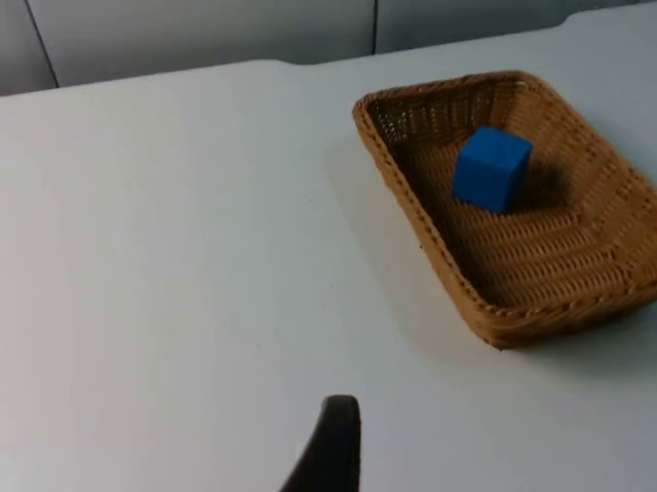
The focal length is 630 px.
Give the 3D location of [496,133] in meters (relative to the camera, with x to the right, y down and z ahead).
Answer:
(0.148, -0.112, 0.573)

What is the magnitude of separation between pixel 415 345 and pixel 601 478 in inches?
5.99

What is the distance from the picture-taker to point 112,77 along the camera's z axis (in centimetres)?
81.0

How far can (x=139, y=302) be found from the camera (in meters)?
0.518

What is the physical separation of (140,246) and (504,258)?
319mm

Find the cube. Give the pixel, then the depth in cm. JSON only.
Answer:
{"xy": [492, 169], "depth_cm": 54.8}

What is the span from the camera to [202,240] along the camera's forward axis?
0.567m

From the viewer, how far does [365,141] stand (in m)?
0.581

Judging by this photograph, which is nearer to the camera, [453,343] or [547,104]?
[453,343]

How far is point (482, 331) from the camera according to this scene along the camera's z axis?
46.3 centimetres

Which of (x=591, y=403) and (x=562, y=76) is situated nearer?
(x=591, y=403)

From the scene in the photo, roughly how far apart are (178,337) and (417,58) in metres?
0.478

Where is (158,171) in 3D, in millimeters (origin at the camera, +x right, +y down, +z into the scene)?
(-174, -86, 634)

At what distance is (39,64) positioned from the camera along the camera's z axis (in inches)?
30.73

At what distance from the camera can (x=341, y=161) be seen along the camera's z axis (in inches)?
25.32

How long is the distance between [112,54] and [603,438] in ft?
2.268

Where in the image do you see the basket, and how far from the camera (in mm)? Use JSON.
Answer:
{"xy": [402, 196], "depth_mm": 518}

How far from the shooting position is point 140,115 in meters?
0.702
